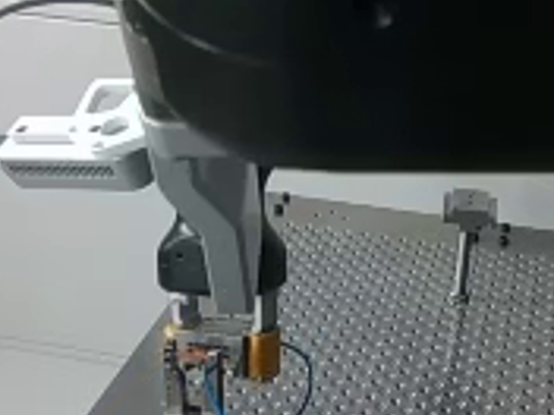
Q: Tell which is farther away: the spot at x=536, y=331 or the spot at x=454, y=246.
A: spot at x=454, y=246
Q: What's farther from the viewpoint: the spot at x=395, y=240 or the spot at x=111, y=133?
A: spot at x=395, y=240
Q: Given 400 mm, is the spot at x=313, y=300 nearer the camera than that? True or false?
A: false
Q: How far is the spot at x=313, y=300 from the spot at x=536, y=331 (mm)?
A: 202
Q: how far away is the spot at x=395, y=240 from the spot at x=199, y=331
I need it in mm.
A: 471
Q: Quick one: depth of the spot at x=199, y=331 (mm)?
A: 530
